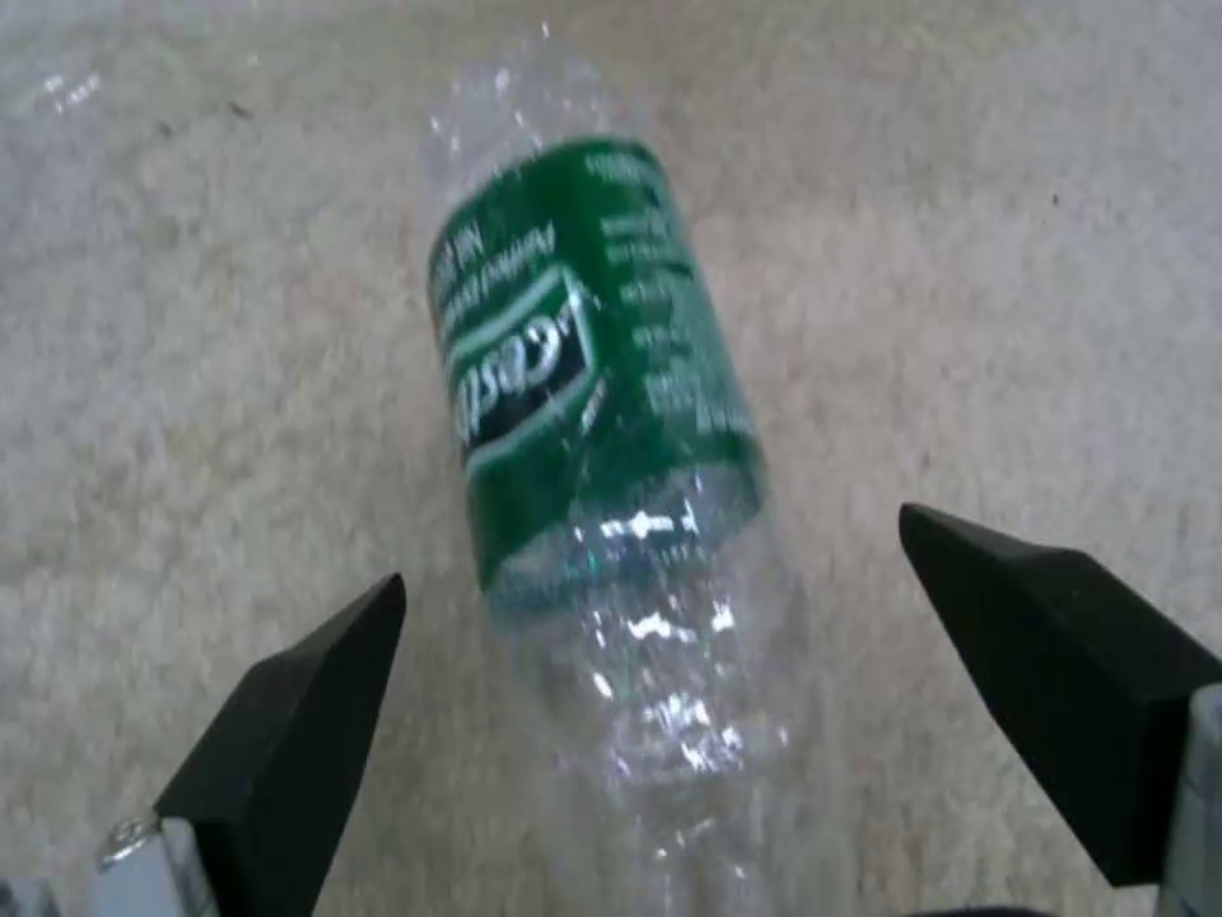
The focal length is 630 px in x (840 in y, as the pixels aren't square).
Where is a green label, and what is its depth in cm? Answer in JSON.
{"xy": [592, 386], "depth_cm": 10.0}
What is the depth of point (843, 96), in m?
0.239
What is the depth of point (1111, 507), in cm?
17.7
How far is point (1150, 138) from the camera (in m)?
0.258
